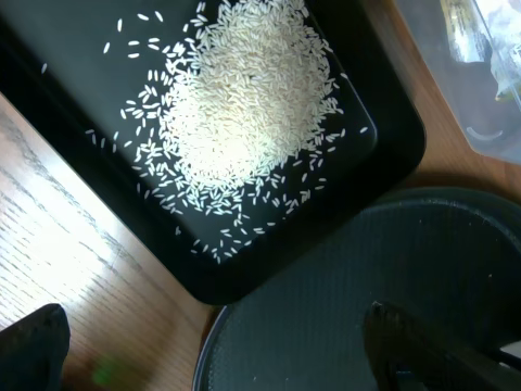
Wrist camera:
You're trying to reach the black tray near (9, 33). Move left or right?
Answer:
left
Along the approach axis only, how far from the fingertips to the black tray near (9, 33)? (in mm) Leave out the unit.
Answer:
163
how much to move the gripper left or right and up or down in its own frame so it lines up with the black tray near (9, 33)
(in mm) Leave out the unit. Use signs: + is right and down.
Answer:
(-127, -68)
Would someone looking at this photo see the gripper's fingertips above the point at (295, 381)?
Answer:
yes
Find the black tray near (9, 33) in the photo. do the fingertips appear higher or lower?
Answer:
lower
